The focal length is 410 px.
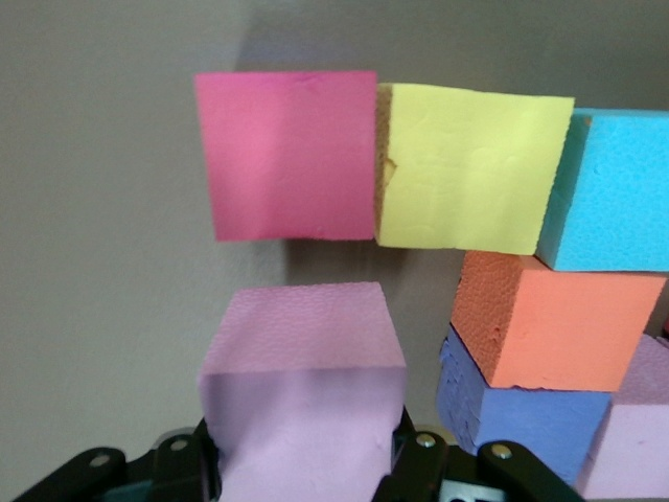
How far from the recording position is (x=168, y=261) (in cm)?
21.7

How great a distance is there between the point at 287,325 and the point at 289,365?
0.021 metres

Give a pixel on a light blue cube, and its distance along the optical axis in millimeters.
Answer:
(613, 189), 143 millimeters

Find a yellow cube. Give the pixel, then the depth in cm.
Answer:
(470, 168), 14.2 cm

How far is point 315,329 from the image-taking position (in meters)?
0.132

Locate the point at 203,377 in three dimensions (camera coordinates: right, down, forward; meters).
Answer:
(-0.037, 0.035, 0.112)

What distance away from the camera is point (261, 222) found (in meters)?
0.146

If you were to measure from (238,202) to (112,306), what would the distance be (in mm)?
134

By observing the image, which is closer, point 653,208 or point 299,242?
point 653,208

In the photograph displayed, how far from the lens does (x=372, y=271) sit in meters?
0.223

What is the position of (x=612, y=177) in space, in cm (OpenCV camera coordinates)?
(9.7, -2.7, 14.1)

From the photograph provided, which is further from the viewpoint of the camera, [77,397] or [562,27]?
[77,397]

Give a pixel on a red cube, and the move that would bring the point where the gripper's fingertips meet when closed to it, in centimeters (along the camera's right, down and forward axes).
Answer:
(289, 155), offset (-0.6, -9.3, -2.6)

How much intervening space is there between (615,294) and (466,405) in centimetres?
8.8

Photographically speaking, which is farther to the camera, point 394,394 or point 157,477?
point 394,394

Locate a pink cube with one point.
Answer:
[303,392]

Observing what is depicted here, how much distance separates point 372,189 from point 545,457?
0.539 ft

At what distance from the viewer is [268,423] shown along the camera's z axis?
0.388 feet

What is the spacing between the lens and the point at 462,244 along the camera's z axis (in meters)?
0.152

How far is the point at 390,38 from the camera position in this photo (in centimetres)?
18.0

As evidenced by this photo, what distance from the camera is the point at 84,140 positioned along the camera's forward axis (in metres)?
0.192
